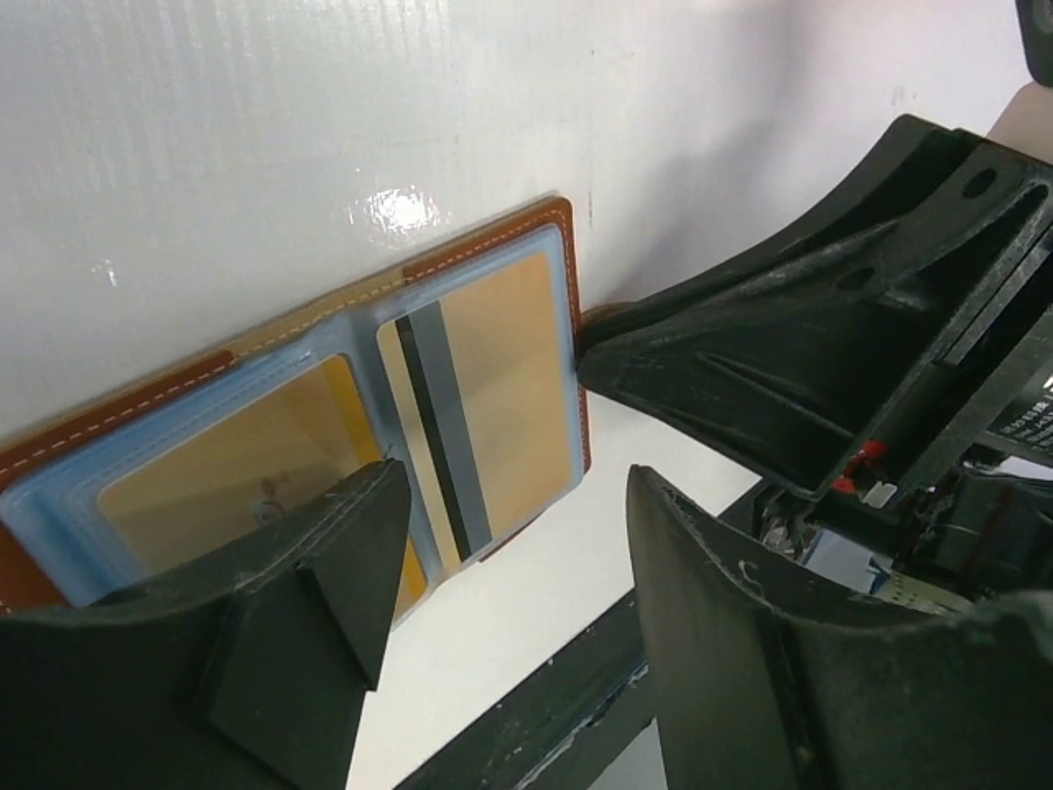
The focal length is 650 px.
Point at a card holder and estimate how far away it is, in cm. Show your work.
Position in the image: (433, 366)
Endpoints: (30, 605), (574, 358)
Apparent size = sqrt((574 - 30)^2 + (605 - 358)^2) = 597 px
True size ≈ 14.7 cm
Depth = focal length * true size / apparent size = 650 * 14.7 / 597 = 16.0 cm
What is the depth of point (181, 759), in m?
0.062
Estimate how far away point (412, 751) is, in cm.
23.5
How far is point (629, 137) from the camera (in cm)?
19.6
